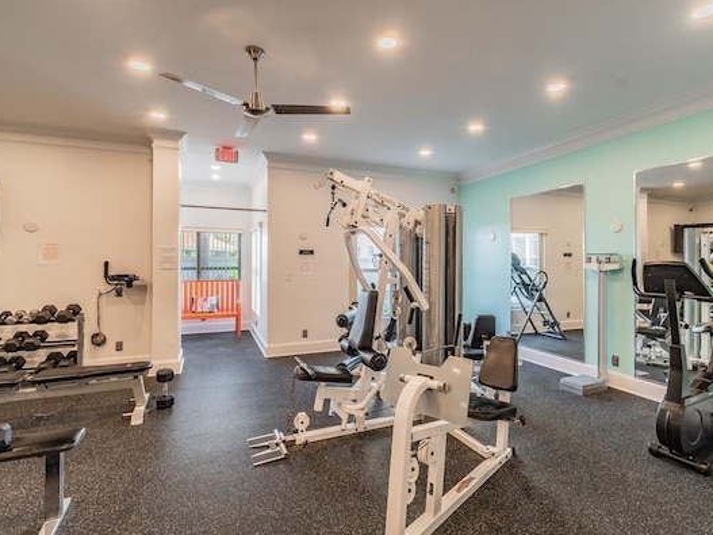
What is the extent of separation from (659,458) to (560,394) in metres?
1.32

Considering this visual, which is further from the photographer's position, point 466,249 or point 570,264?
point 466,249

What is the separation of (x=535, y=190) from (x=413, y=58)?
3.12 m

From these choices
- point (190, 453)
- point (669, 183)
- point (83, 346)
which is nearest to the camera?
point (190, 453)

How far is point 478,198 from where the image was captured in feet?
20.3

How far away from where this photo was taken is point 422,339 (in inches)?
139

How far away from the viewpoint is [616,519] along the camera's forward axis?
77.6 inches

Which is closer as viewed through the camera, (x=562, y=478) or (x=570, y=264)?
(x=562, y=478)

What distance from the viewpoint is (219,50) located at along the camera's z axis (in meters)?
2.79

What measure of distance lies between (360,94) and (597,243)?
3094 millimetres

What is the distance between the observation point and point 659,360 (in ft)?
12.3

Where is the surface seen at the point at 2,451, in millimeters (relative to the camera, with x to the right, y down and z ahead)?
(-1633, 852, 1933)

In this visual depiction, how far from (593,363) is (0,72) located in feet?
20.4

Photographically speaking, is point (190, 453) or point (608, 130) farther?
point (608, 130)

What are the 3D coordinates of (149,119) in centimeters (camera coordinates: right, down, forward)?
(-217, -156, 425)

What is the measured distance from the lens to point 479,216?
6.15m

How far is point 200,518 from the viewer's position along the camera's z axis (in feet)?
7.04

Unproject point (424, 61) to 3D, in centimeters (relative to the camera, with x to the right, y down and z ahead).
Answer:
(51, -152, 282)

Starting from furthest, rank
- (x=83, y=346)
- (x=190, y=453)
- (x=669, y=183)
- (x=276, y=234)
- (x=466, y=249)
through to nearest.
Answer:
1. (x=466, y=249)
2. (x=276, y=234)
3. (x=83, y=346)
4. (x=669, y=183)
5. (x=190, y=453)

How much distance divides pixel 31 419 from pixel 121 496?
1886mm

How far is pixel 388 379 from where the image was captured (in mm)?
2026

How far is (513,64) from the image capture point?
9.27ft

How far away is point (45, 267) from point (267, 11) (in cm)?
410
